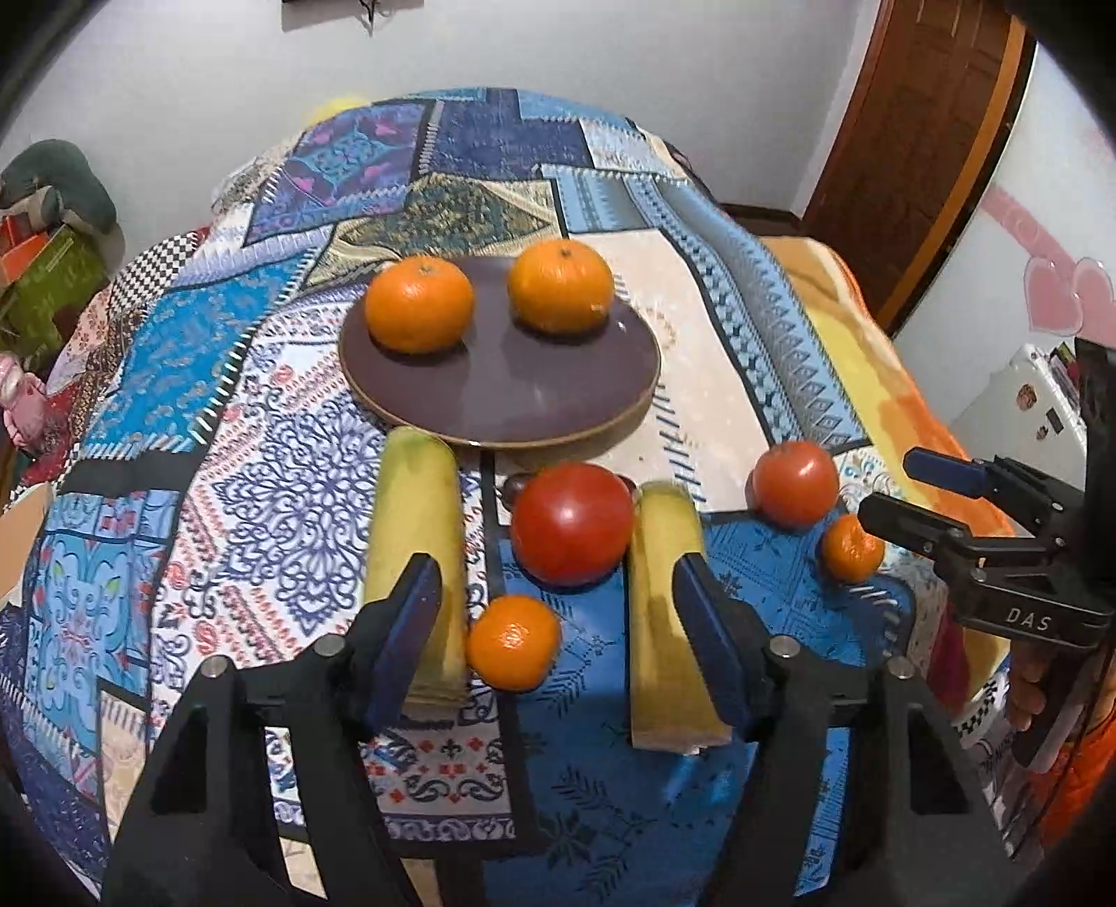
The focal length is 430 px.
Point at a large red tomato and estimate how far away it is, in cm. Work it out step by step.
Location: (575, 515)
Endpoints: (564, 586), (580, 462)
Size in pixels = √((580 − 564)² + (586 − 462)²) = 125 px
True size ≈ 4.8 cm
Distance = focal length × true size / size in pixels = 430 × 4.8 / 125 = 16.5 cm
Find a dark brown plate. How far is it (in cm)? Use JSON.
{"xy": [509, 385], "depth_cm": 23.8}
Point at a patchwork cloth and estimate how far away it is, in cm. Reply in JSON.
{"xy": [207, 521], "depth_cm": 15.8}
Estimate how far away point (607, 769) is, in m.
0.12
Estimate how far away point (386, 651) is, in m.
0.07
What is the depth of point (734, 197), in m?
1.69
